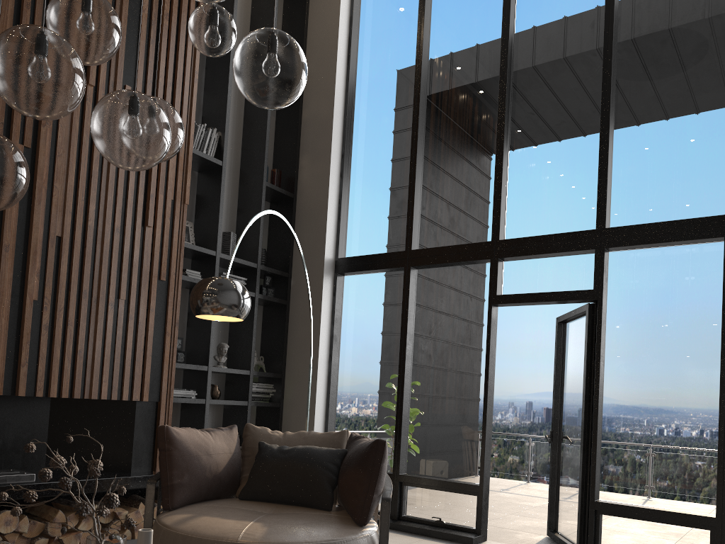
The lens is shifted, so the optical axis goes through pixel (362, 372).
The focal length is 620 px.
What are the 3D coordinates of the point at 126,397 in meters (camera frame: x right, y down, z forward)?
(-1.76, 0.18, 4.63)

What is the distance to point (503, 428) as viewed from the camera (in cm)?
2316

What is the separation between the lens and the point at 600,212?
4721 millimetres

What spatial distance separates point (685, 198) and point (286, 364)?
12.4 feet

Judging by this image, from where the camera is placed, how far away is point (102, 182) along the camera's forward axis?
14.6 feet

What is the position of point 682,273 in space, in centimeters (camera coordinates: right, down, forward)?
(230, -71, 446)

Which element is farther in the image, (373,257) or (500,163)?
(373,257)

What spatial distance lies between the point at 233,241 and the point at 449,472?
291 centimetres

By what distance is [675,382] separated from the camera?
14.5 feet

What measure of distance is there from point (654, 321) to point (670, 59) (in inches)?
77.4

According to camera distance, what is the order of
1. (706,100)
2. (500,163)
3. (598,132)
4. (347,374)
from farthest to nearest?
1. (347,374)
2. (500,163)
3. (598,132)
4. (706,100)

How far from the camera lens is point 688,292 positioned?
14.5ft

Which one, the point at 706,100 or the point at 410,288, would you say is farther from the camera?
the point at 410,288

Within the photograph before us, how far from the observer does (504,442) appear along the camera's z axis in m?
9.98

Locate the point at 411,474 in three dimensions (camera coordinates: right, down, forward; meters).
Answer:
(0.45, 0.93, 5.63)

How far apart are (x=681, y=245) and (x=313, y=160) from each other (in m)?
3.54

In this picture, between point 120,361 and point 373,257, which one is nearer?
point 120,361

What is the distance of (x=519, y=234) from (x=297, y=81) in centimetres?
361

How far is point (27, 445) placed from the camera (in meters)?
2.04

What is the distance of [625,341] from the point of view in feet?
15.2

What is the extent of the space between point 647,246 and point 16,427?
4770mm

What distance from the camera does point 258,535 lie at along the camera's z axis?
125 inches

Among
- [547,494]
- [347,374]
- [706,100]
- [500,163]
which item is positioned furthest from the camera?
[547,494]
